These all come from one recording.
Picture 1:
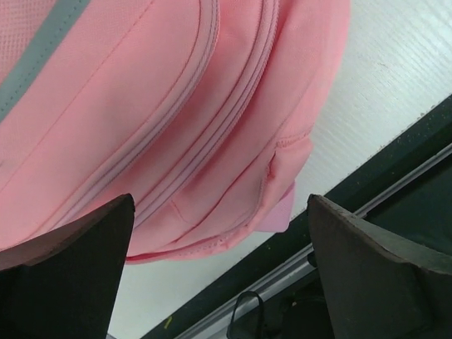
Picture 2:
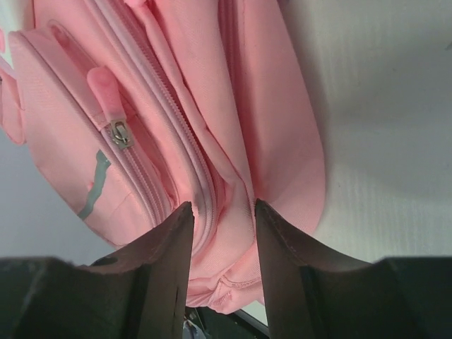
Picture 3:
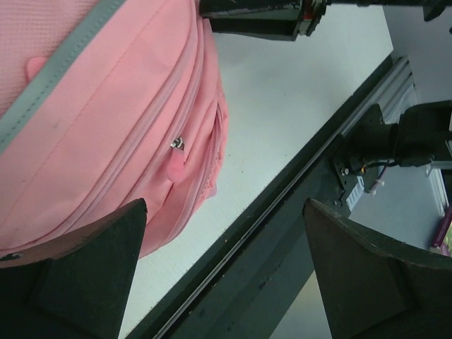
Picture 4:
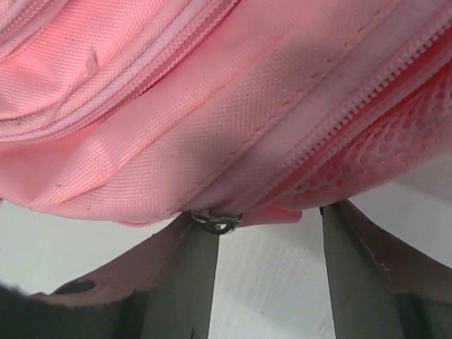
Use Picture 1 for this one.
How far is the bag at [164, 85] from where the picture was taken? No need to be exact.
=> 0.13 metres
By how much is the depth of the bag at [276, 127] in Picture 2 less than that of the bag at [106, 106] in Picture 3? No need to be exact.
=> 0.03 metres
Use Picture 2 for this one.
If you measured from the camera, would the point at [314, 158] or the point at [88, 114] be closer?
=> The point at [88, 114]
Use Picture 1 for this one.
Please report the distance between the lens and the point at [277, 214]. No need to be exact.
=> 0.25 metres
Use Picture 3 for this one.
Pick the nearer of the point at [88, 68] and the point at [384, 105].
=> The point at [88, 68]
